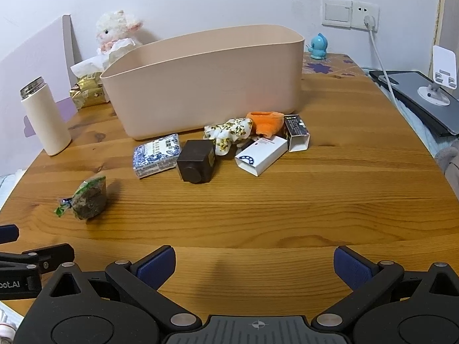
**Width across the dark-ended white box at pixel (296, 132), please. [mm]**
~28 mm.

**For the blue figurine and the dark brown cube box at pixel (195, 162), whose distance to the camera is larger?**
The blue figurine.

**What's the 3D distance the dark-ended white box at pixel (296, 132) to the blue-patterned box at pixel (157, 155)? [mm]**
~172 mm.

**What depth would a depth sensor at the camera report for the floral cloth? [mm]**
~277 mm.

